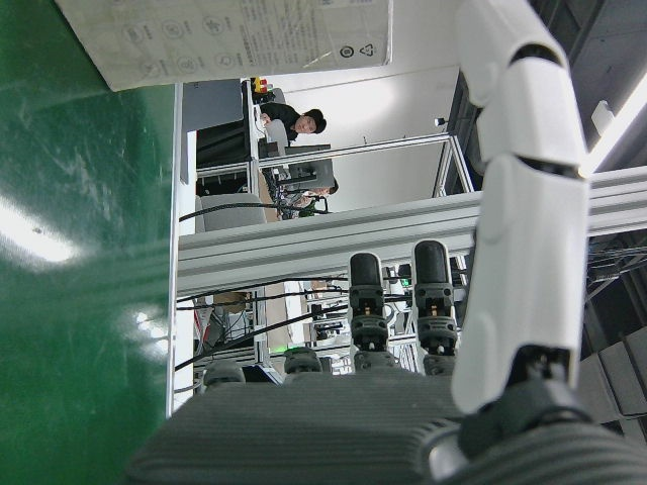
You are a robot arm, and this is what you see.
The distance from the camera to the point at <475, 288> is 3.3 in.
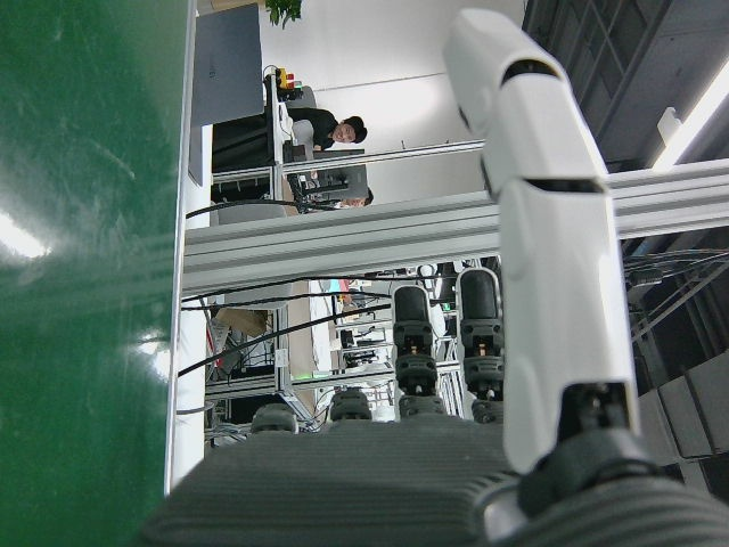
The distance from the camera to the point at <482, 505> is 2.9 in.
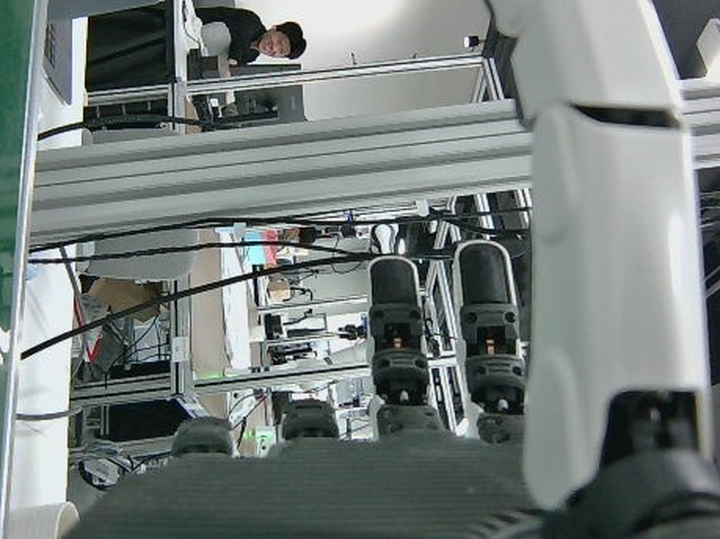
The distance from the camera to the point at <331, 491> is 3.7 in.
